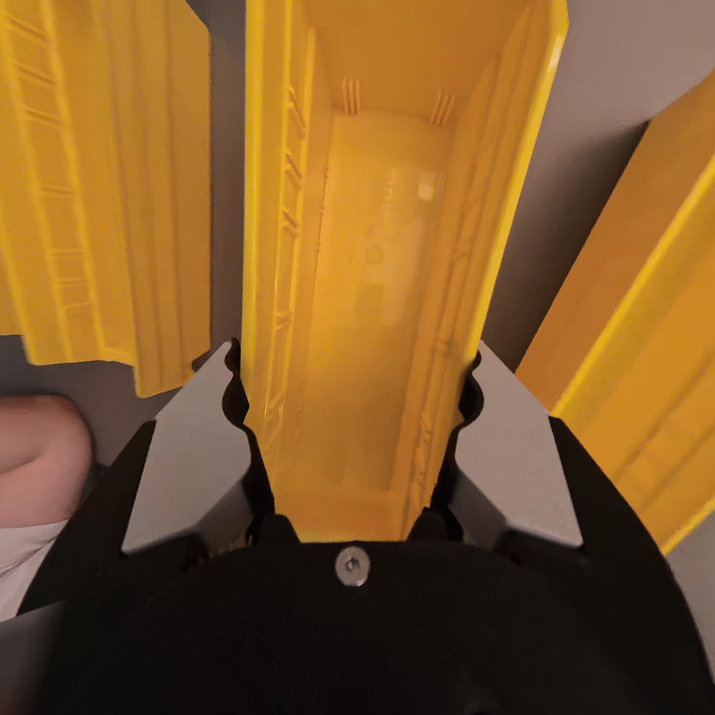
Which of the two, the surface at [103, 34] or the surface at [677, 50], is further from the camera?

the surface at [677, 50]

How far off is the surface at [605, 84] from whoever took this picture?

19.5 cm

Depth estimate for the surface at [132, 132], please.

18.2 cm

